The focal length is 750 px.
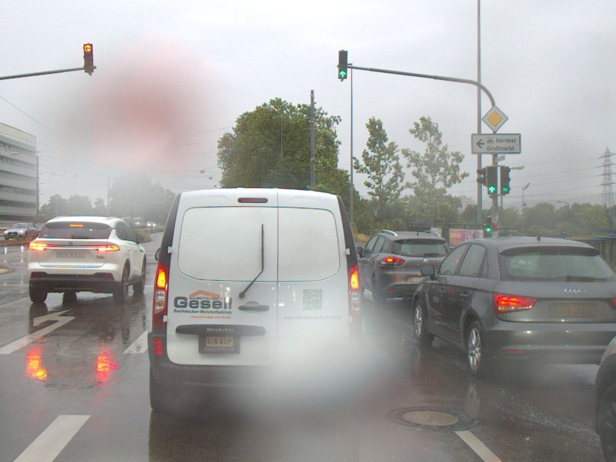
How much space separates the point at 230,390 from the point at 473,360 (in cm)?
311

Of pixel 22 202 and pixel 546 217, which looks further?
pixel 546 217

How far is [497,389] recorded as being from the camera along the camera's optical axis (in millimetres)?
7332

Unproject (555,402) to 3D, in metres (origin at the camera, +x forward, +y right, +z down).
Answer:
(7.27, 2.35, 1.55)

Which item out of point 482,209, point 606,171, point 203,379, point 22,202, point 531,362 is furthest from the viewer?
point 482,209

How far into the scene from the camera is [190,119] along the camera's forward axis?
5753 mm

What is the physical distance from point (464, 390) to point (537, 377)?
73cm

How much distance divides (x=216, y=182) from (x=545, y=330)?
11.8ft

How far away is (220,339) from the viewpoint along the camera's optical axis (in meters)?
5.67

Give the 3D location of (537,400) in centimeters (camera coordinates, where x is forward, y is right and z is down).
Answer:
(729, 219, 155)

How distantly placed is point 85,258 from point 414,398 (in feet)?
31.4

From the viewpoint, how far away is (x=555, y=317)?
7382 millimetres

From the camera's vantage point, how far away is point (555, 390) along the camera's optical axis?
7.31 m

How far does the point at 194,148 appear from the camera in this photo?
18.8 feet

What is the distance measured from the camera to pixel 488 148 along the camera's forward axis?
23339mm

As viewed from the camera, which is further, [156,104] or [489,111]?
[489,111]

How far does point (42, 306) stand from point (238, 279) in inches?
366

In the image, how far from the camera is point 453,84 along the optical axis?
2341 centimetres

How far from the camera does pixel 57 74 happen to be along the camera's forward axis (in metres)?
22.6

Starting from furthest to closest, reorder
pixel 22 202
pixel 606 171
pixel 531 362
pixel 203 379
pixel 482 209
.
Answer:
pixel 482 209
pixel 606 171
pixel 22 202
pixel 531 362
pixel 203 379

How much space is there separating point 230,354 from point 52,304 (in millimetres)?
9281

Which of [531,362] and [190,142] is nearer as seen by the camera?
[190,142]

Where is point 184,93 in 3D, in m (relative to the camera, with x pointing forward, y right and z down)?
(5.71, -0.94, -1.00)
